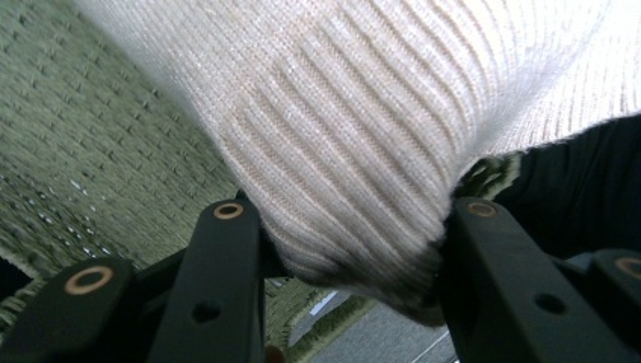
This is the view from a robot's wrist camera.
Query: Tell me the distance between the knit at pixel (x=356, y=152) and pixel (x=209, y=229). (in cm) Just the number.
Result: 3.7
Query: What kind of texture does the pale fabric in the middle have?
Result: It has a ribbed knit texture with raised parallel lines.
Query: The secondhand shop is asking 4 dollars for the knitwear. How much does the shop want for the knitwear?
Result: The shop wants 4 dollars for it.
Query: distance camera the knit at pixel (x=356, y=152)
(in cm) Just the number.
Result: 7.2
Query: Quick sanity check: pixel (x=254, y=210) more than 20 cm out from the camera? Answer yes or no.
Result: no
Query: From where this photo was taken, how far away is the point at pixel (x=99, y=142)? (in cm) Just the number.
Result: 26.0
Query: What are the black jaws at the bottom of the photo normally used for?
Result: Gripping and picking things up
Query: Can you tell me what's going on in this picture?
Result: A black gripper is closed around a bunched-up piece of beige ribbed knitwear, with green textured fabric, some black material and a grey surface around it.
